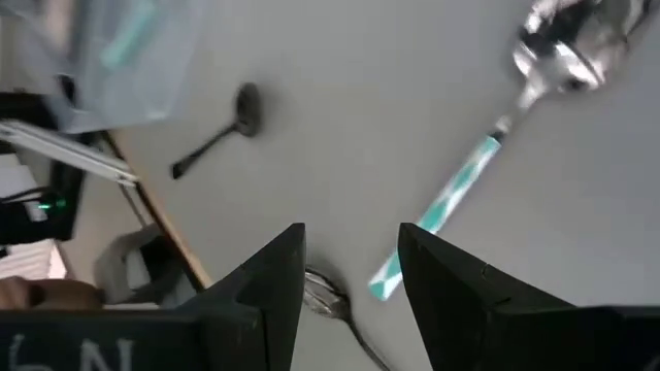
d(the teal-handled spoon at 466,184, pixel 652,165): 0.07 meters
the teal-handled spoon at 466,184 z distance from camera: 0.18 meters
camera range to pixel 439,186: 0.19 meters
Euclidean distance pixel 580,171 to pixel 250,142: 0.22 meters
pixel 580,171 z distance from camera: 0.15 meters
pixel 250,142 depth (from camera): 0.27 meters
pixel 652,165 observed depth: 0.14 meters
